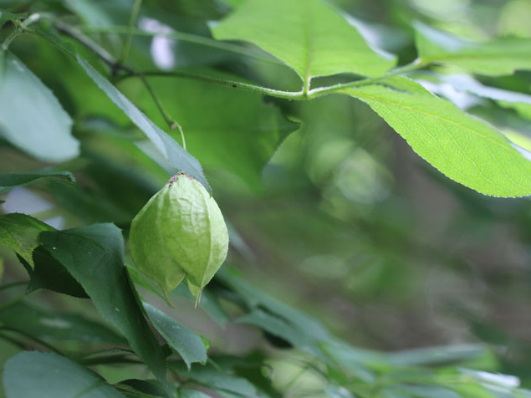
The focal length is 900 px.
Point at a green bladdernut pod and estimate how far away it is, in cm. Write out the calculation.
Location: (179, 236)
Edges: (181, 172), (196, 304)
Apparent size = √((196 − 181)² + (304 − 172)²) = 133 px
Real size ≈ 4.3 cm
Depth = focal length × real size ÷ apparent size = 900 × 4.3 ÷ 133 = 29.1 cm
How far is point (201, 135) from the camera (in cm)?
41.3
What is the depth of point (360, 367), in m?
0.428
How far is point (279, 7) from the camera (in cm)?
30.4
